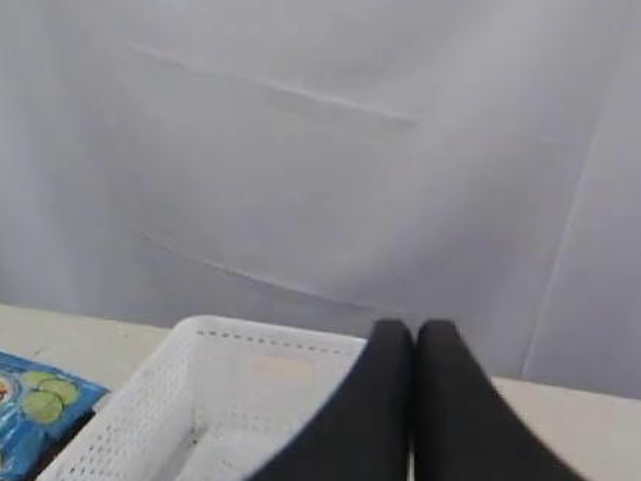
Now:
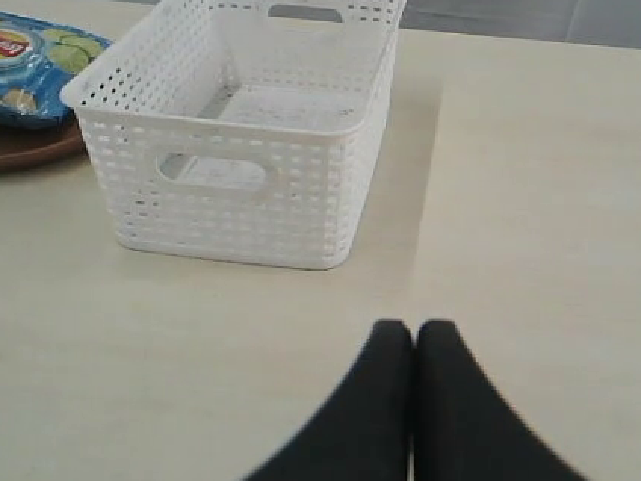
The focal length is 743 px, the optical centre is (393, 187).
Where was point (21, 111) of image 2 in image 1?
out of view
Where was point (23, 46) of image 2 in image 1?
[1, 394]
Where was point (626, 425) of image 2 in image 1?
out of view
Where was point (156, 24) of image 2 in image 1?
[134, 390]
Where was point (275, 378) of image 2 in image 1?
out of view
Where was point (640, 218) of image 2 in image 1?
out of view
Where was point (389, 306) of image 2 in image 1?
out of view
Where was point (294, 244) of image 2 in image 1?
out of view
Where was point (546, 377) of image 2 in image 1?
out of view
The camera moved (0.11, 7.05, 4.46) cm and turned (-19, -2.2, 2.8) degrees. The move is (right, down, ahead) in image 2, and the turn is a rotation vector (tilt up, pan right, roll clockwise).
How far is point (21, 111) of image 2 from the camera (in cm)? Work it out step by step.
Same point in image 1: out of view, so can't triangulate
Depth ≈ 46.0 cm
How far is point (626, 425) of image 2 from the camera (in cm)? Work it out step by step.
Same point in image 1: out of view, so can't triangulate
Depth ≈ 33.1 cm
